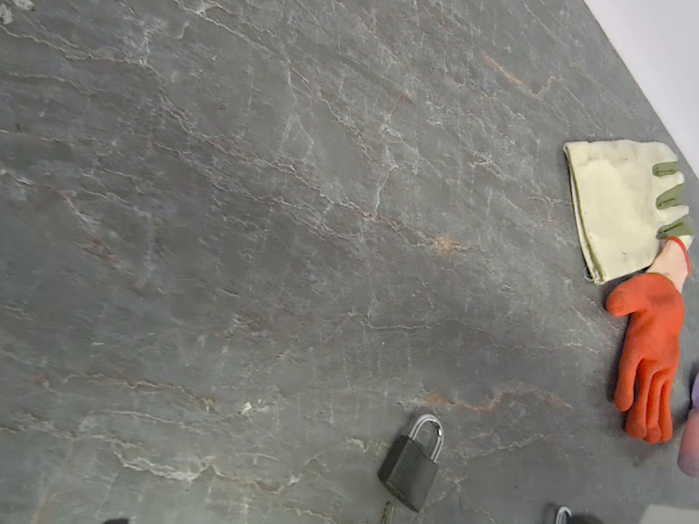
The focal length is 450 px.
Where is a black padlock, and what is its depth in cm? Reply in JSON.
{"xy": [409, 468], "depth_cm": 26.1}
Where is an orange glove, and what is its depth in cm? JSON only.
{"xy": [647, 296], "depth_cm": 45.5}
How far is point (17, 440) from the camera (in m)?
0.17
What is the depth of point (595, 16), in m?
0.53
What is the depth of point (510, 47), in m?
0.40
